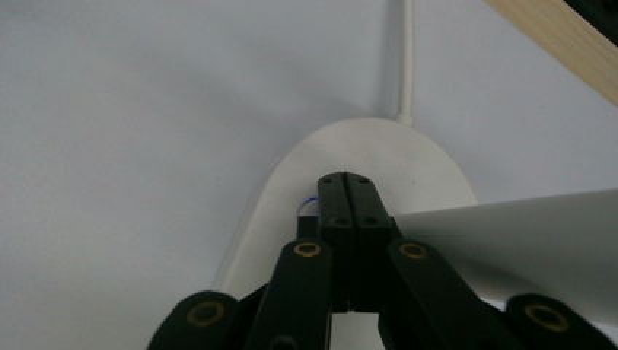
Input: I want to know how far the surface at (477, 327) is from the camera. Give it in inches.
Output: about 1.9 in
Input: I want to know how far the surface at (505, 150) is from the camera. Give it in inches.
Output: about 7.4 in
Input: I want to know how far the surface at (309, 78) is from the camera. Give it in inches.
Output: about 6.1 in
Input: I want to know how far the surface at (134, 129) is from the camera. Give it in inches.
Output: about 4.9 in
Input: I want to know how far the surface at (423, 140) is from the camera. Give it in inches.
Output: about 5.4 in
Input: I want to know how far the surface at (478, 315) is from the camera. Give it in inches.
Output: about 2.0 in
